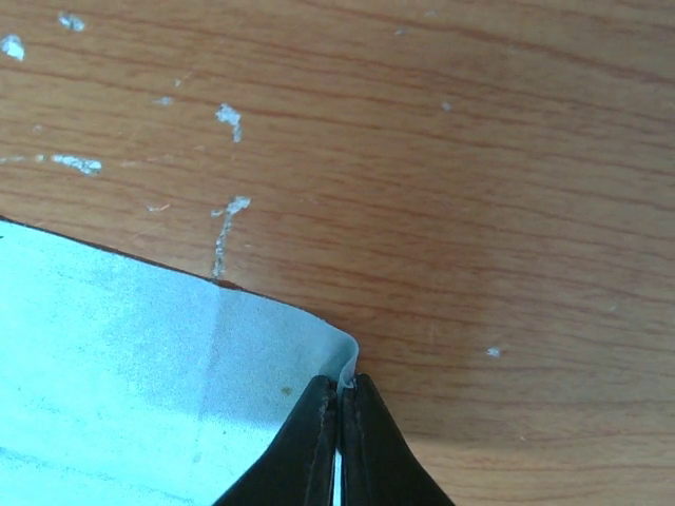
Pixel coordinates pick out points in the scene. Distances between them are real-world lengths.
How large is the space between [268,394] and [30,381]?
5.9 cm

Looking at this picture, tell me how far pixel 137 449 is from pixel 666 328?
0.414ft

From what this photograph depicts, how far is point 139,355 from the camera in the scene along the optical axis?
96 millimetres

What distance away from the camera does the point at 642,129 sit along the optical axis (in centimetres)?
7.7

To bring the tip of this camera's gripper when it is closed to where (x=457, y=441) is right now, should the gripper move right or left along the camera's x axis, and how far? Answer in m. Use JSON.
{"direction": "right", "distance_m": 0.027}

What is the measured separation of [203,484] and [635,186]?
0.121 metres

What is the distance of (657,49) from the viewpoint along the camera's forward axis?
7.4 centimetres

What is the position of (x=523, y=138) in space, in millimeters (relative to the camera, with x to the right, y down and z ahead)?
(36, -22, 79)

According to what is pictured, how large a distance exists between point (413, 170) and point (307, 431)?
0.052 meters

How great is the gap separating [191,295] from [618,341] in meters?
0.094

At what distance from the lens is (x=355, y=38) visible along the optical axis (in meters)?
0.077

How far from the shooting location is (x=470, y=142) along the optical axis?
3.15 inches

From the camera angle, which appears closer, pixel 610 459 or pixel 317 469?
pixel 317 469

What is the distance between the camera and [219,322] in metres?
0.092

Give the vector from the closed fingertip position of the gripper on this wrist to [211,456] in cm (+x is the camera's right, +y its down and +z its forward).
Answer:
(-3.3, 1.9, 0.7)

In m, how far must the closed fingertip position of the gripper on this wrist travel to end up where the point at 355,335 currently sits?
0.014

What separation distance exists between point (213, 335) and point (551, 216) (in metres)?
0.076

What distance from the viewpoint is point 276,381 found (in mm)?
96

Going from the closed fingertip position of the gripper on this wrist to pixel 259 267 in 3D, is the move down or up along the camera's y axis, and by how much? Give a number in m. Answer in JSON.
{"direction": "up", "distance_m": 0.029}

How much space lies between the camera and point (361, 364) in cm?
9.4

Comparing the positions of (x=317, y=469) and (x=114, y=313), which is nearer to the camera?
(x=317, y=469)

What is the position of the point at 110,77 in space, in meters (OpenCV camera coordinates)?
(-0.045, -0.035, 0.081)

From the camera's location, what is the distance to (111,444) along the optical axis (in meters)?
0.103

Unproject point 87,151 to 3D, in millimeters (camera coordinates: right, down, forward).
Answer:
(-52, -21, 85)

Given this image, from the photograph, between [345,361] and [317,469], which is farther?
[345,361]
